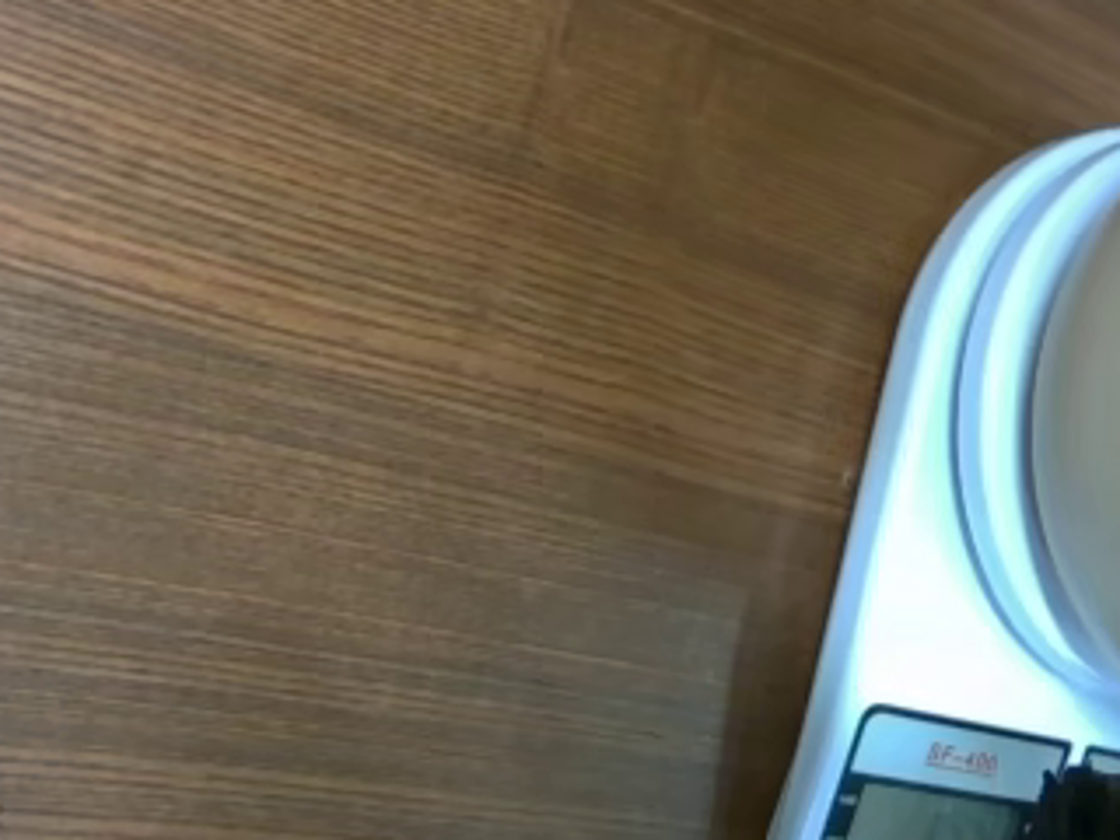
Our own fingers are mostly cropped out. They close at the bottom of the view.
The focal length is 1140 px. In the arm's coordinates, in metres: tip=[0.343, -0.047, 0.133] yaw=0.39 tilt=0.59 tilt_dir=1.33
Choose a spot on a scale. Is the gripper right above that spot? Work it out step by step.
Scale: at (974, 694)
Going straight down, the gripper lands at: (280, 590)
Error right in the image ≈ 0.160 m
Error up in the image ≈ -0.029 m
Image right, in the arm's axes = (cos(yaw), sin(yaw)) = (cos(0.39), sin(0.39)) = (0.925, 0.380)
Image up, in the arm's axes = (-sin(yaw), cos(yaw)) = (-0.380, 0.925)
Move = error right × image right + error up × image up = 0.160 × (0.925, 0.380) + (-0.029) × (-0.380, 0.925) = (0.159, 0.034) m
New position = tip + move = (0.343, -0.047) + (0.159, 0.034) = (0.502, -0.013) m
Length of the move = √(0.159² + 0.034²) = 0.163 m
Lined up (within 0.02 m)? 0.163 ≥ 0.02, so no
